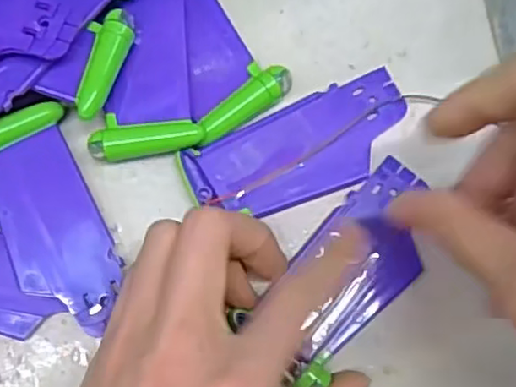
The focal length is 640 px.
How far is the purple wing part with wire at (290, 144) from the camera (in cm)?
24.9
